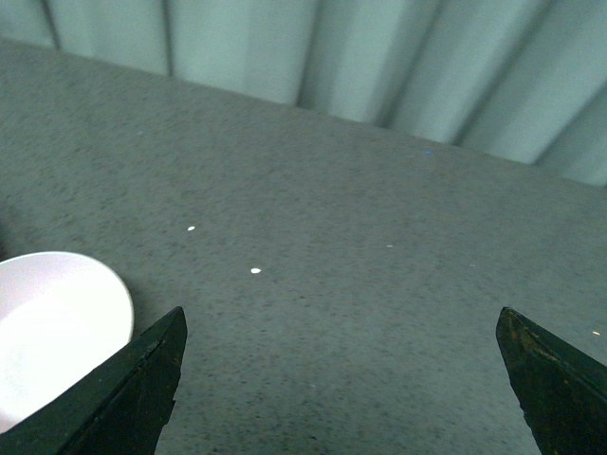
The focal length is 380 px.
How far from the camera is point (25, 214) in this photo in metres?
0.34

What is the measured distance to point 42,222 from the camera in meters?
0.33

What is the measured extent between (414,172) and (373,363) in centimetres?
25.7

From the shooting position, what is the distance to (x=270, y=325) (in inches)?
12.33

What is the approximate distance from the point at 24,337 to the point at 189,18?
14.67 inches

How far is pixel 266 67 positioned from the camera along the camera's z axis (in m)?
0.47

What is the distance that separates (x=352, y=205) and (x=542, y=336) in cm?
33.3

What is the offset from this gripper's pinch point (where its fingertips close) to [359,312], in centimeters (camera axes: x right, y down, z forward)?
(4.2, 4.9, 23.5)

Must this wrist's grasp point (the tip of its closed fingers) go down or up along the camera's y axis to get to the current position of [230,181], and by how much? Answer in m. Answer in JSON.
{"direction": "up", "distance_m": 0.076}

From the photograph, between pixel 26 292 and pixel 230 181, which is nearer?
pixel 26 292

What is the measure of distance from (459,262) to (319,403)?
8.30 inches

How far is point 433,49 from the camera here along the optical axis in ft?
1.54

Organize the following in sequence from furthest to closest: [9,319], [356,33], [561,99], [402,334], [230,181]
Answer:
[561,99]
[356,33]
[230,181]
[402,334]
[9,319]

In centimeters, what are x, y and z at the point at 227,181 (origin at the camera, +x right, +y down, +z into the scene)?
(-8.2, -5.4, 40.1)

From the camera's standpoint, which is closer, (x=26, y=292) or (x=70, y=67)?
(x=26, y=292)

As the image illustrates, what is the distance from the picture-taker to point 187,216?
36.5 cm

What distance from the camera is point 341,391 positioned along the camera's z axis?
0.959 feet

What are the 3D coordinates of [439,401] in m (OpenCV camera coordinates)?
(0.109, 0.136, 0.302)

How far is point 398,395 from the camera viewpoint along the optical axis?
29.8cm

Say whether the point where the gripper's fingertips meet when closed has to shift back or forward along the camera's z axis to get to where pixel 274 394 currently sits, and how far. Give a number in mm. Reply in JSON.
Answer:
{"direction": "forward", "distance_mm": 181}

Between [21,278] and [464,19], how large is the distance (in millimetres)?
503

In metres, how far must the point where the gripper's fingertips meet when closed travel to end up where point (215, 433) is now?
0.21

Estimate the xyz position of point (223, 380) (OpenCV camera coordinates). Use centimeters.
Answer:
(-6.0, 11.1, 28.0)

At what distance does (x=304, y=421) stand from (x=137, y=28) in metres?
0.46

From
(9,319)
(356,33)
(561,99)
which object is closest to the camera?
(9,319)

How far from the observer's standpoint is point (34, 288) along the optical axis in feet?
0.90
